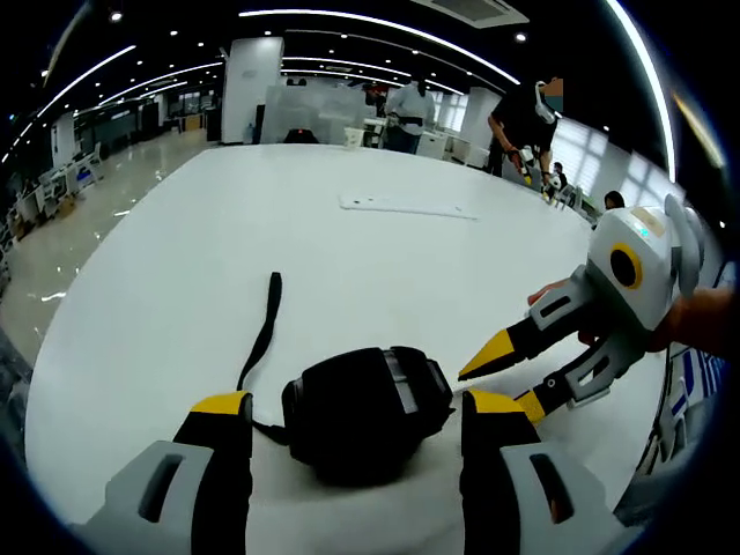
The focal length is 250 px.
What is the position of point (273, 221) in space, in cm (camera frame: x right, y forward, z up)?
(-13.9, 34.9, 9.3)

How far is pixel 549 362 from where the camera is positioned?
218 mm

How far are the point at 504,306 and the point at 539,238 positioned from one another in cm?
40.4

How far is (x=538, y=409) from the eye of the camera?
11.1cm

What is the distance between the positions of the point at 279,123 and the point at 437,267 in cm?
95.9

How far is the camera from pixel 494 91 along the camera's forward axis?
4071mm

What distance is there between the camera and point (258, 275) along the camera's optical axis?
0.256 m

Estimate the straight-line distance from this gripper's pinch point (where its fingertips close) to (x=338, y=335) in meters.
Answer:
0.104

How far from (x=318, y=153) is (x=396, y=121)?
211.0 centimetres

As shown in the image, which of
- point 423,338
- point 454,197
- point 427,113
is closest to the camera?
point 423,338

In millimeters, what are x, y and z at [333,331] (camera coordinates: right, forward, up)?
(-28, 217, -44)

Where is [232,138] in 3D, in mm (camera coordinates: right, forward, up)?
(-2626, 3759, 2889)

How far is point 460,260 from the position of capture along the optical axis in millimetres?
346

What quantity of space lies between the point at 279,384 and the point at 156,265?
0.240m

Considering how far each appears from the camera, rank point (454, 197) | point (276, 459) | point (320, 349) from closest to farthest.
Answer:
1. point (276, 459)
2. point (320, 349)
3. point (454, 197)

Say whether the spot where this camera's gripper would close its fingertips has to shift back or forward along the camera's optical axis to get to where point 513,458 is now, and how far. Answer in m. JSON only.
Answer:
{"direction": "back", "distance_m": 0.068}

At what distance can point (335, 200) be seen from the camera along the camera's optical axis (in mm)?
437

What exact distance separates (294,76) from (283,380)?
6.775 metres

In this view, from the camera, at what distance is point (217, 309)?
0.210 m

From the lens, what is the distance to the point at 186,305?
0.204 m

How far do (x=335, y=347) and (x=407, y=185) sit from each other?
0.506 m

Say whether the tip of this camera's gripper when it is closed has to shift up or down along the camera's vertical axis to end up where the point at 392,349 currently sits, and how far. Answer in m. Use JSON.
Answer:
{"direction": "up", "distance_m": 0.028}

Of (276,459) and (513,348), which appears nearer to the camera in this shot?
(276,459)

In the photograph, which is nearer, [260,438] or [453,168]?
[260,438]

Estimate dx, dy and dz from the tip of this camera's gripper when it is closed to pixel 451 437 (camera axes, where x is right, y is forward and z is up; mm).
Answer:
(64, 38, -61)

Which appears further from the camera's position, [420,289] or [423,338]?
[420,289]

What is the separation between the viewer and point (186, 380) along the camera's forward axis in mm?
150
